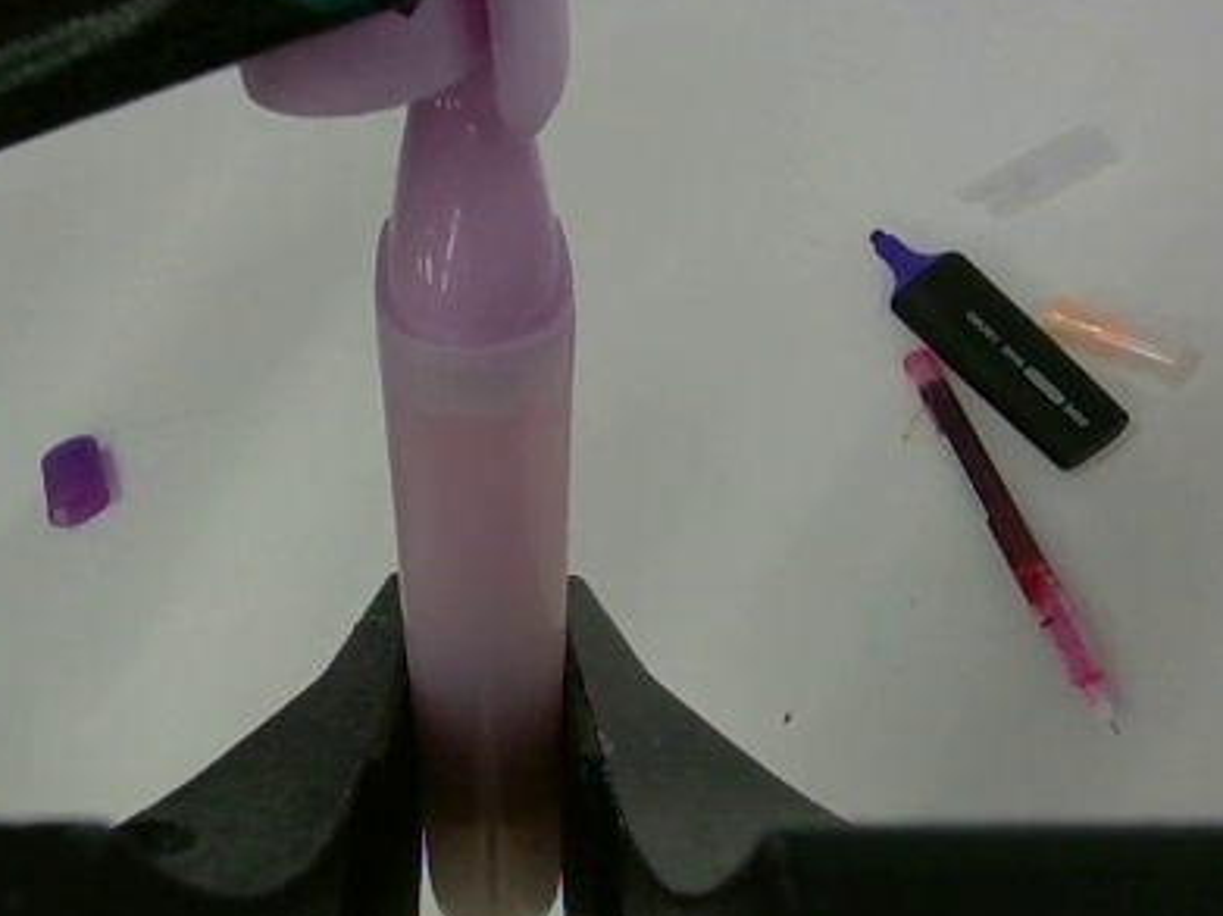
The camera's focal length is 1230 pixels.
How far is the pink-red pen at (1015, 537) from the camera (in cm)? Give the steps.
Real size ≈ 12.2 cm
Opposite edges: (916, 350), (1116, 729)
Size in the image = √((1116 - 916)² + (729 - 350)²) = 429 px
Distance = focal length · real size / size in the image = 1230 · 12.2 / 429 = 35.0 cm
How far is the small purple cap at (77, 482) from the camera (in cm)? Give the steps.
Real size ≈ 3.5 cm
Opposite edges: (71, 439), (83, 523)
Size in the image = √((83 - 71)² + (523 - 439)²) = 85 px
Distance = focal length · real size / size in the image = 1230 · 3.5 / 85 = 50.6 cm
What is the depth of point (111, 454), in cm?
50.4
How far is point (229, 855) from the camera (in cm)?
7.1
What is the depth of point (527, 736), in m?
0.108
